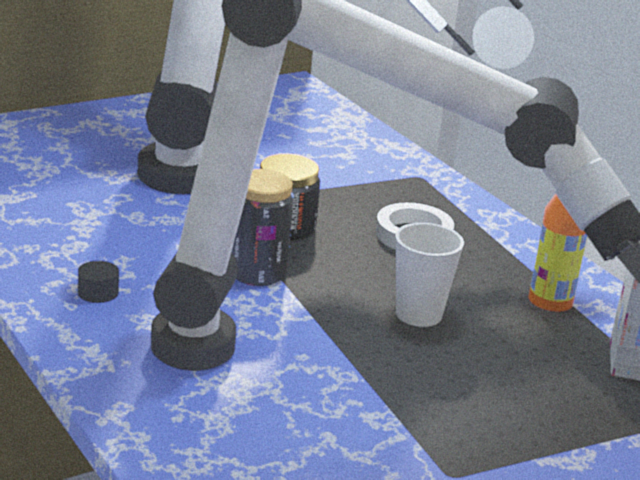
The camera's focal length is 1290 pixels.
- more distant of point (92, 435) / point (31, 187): point (31, 187)
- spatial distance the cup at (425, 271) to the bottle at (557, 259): 0.2 m
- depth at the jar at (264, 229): 1.6 m
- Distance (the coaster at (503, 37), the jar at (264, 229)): 0.5 m
